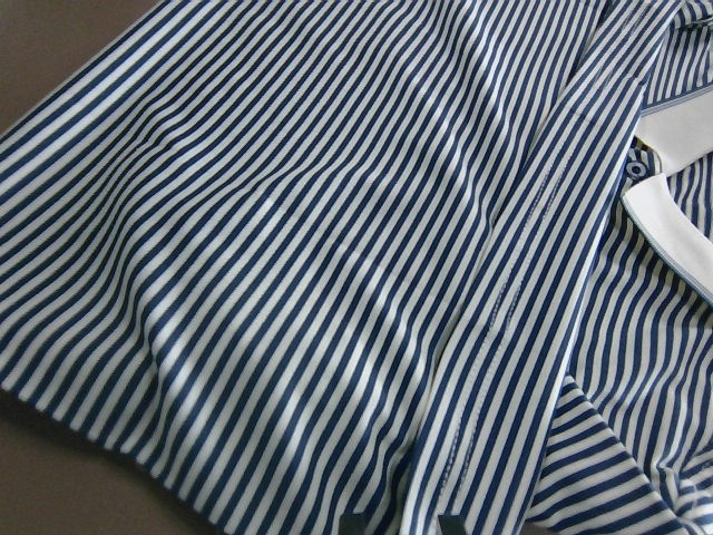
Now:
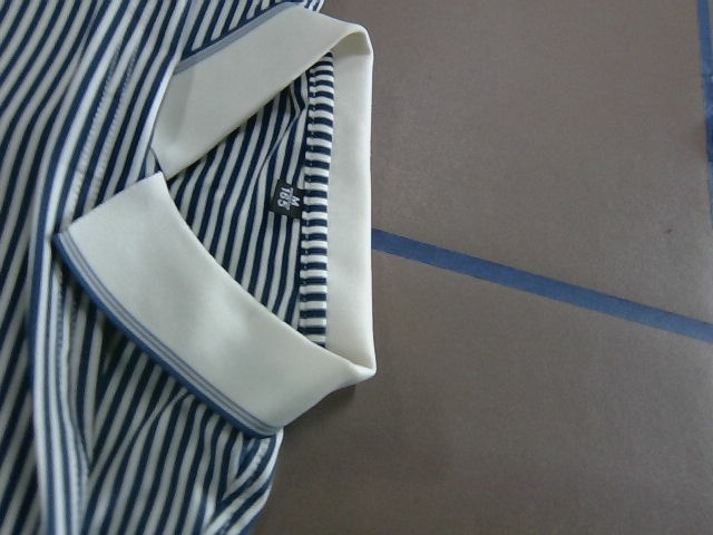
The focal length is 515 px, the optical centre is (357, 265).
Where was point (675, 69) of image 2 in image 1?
out of view
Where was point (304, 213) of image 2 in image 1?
out of view
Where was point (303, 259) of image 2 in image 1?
out of view
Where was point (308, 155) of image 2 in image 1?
out of view
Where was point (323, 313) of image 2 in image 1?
out of view
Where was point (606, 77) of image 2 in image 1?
out of view
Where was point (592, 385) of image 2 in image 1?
out of view
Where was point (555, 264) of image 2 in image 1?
out of view
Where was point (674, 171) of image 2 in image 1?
out of view
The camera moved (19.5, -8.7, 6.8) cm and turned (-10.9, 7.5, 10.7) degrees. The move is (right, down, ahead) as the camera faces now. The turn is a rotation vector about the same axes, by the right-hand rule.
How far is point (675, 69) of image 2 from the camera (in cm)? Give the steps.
In image 1: out of view, so can't triangulate
Depth by eye: about 32.2 cm
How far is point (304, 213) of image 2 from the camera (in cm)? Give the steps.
In image 1: out of view, so can't triangulate
Depth by eye: about 22.0 cm
